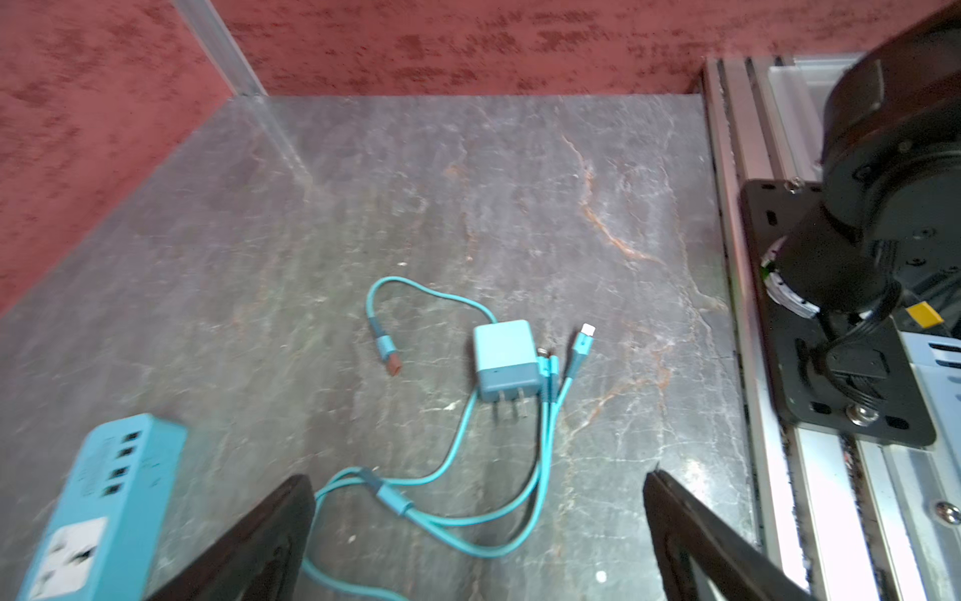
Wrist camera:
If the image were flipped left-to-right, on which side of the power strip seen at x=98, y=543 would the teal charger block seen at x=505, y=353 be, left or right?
Left
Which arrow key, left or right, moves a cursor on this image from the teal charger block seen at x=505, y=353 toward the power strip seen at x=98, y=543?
Left
